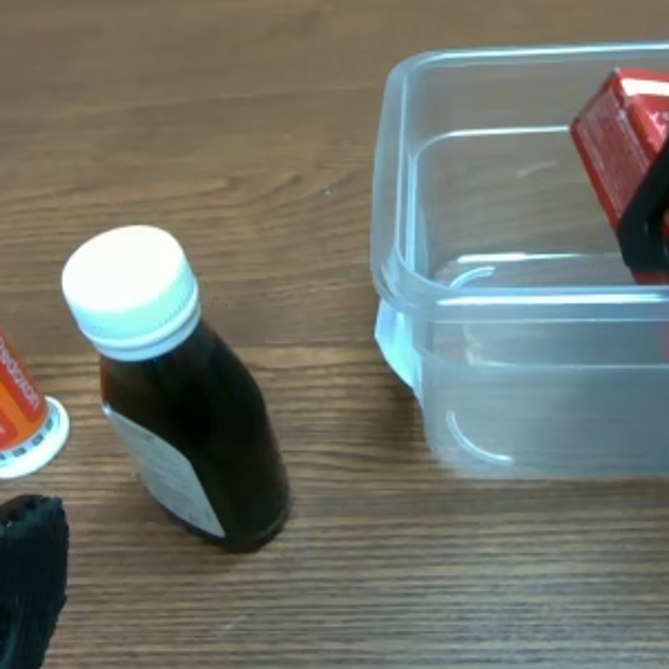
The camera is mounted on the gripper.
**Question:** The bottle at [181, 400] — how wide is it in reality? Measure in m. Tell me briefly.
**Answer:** Probably around 0.038 meters.

